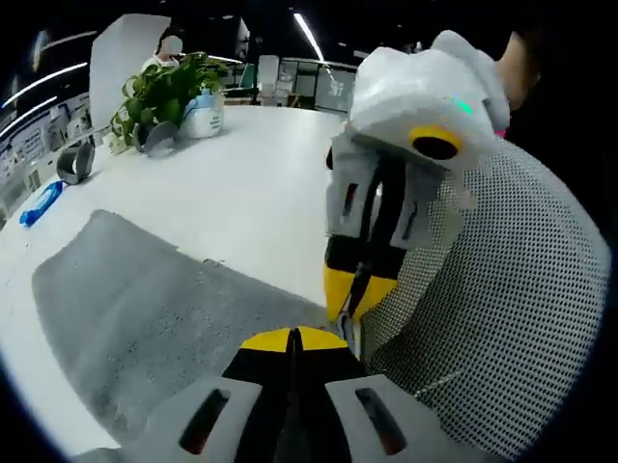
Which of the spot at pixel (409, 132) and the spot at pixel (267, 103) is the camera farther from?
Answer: the spot at pixel (267, 103)
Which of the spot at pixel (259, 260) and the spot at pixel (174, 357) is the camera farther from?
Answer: the spot at pixel (259, 260)
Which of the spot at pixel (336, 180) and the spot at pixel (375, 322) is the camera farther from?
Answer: the spot at pixel (375, 322)
